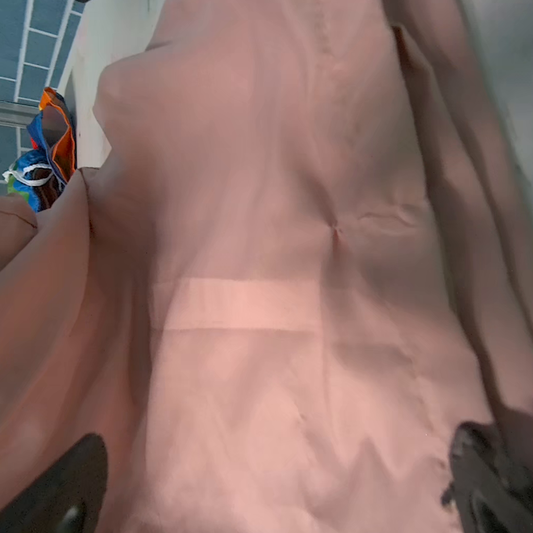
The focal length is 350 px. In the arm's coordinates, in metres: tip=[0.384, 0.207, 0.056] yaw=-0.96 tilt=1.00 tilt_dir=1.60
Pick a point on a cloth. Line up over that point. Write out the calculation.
Cloth: at (293, 305)
Spot straight below the gripper: (343, 413)
Gap right in the picture: about -0.023 m
Gap up in the picture: about 0.030 m
Picture right, in the arm's axes = (cos(yaw), sin(yaw)) = (cos(-0.96), sin(-0.96)) = (0.574, -0.819)
Picture up, in the arm's axes = (-sin(yaw), cos(yaw)) = (0.819, 0.574)
Move = gap right * picture right + gap up * picture up = -0.023 * (0.574, -0.819) + 0.030 * (0.819, 0.574) = (0.011, 0.036) m
Goal = tip + move = (0.384, 0.207) + (0.011, 0.036) = (0.395, 0.243) m
Length of the move = sqrt(0.011^2 + 0.036^2) = 0.038 m
Already lined up (within 0.02 m)? 0.038 >= 0.02, so no
